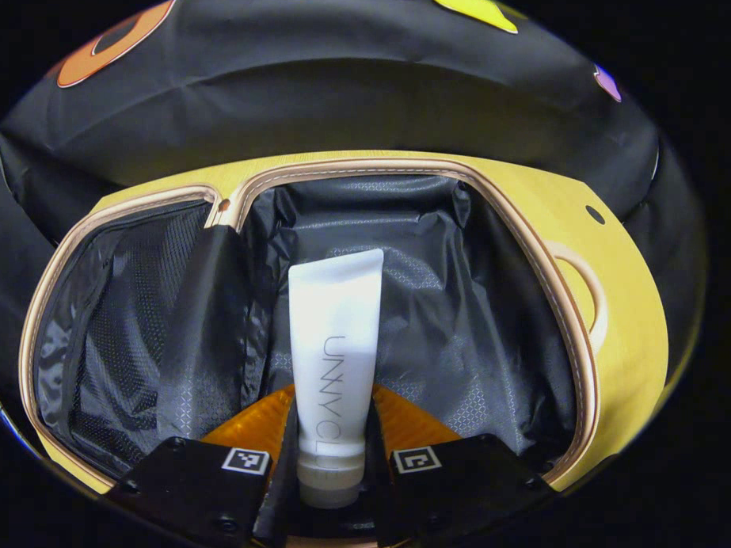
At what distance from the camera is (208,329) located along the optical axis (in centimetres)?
10.7

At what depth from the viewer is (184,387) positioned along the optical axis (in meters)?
0.082

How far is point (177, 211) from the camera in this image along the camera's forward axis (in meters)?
0.172

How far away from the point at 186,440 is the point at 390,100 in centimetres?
38.0

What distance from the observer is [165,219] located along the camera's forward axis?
6.57 inches

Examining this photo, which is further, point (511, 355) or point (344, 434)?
point (511, 355)

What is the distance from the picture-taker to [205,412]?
8.4 cm

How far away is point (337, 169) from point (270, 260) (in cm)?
10.3

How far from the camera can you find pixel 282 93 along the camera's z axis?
20.6cm

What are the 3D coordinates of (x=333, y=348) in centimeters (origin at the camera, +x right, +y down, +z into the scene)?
(-1.3, 3.6, 10.0)

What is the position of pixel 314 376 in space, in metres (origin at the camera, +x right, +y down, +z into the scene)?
(-0.022, 0.052, 0.101)

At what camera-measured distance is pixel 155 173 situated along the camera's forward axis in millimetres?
253

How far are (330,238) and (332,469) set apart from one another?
7.57 inches

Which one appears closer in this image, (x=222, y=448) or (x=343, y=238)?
(x=222, y=448)

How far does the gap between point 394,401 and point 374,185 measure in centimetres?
18.5

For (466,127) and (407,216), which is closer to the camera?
(407,216)

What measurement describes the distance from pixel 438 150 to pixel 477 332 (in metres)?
0.310

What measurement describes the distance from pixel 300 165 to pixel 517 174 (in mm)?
354

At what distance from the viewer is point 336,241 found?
0.213 meters

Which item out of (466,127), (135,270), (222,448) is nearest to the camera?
(222,448)

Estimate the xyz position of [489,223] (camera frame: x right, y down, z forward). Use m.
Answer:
(0.106, -0.048, 0.191)

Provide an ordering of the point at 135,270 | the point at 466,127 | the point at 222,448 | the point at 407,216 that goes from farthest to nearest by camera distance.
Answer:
the point at 466,127, the point at 407,216, the point at 135,270, the point at 222,448

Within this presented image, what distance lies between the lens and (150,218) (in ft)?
0.540
